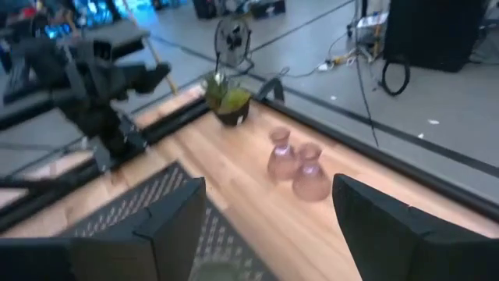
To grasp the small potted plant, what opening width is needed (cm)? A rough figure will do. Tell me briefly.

That'd be about 9 centimetres.

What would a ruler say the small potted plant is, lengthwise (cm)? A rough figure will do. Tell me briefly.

It's about 13 centimetres long.

